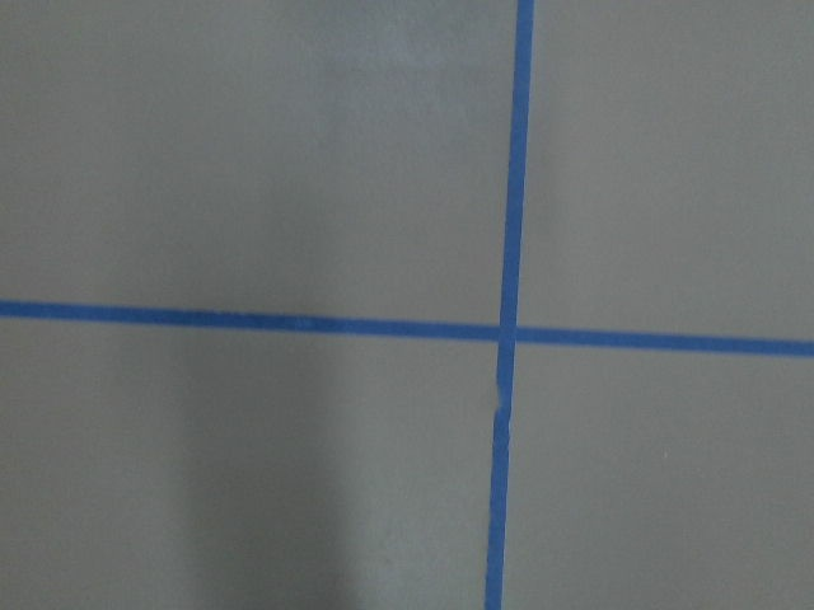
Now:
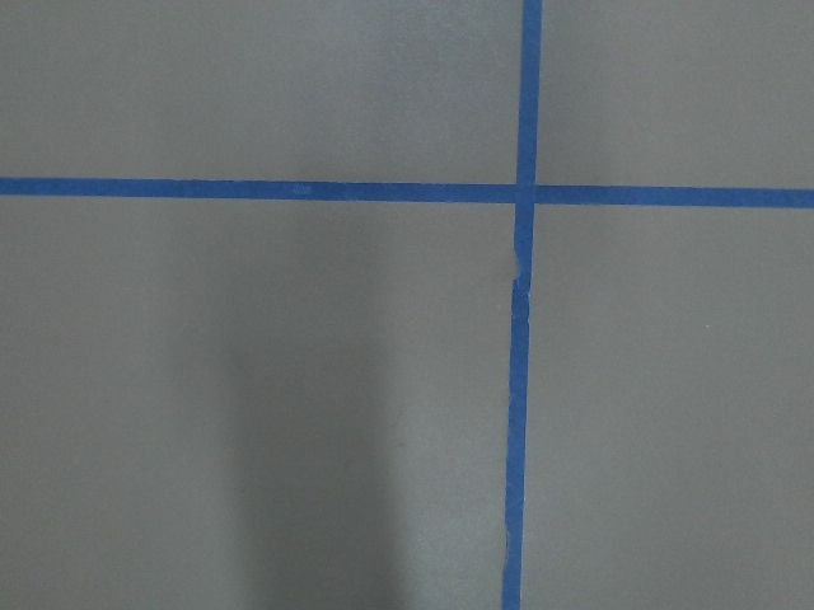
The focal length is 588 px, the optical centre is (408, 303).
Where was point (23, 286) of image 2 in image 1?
[29, 404]
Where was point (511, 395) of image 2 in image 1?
[492, 515]
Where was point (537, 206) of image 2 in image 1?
[517, 345]
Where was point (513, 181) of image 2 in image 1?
[496, 322]
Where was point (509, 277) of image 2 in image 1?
[491, 407]
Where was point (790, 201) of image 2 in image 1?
[735, 346]
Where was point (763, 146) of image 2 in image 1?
[712, 298]
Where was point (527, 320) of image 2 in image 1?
[507, 447]
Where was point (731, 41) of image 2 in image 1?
[686, 207]
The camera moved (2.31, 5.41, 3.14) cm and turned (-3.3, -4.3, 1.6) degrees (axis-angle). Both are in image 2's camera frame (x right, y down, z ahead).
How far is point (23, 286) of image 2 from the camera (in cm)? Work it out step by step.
Match in image 1: (29, 404)
Lens distortion: small
Without the rotation = (29, 404) rotated by (3.3, 4.3, -1.6) degrees = (94, 375)
Parallax in y = 375 - 286 = 89 px
Pixels from centre = 375 - 303 = 72 px
Depth = (focal length * move down - pixels from centre * move ahead) / parallax = (588 * 5.41 - 72 * 3.14) / 89 = (3181.08 - 226.08) / 89 = 2955 / 89 = 33.2 cm
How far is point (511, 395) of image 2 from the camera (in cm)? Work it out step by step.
Match in image 1: (492, 515)
Lens distortion: small
Without the rotation = (492, 515) rotated by (3.3, 4.3, -1.6) degrees = (541, 477)
Parallax in y = 477 - 395 = 82 px
Pixels from centre = 477 - 303 = 174 px
Depth = (focal length * move down - pixels from centre * move ahead) / parallax = (588 * 5.41 - 174 * 3.14) / 82 = (3181.08 - 546.36) / 82 = 2634.72 / 82 = 32.1 cm
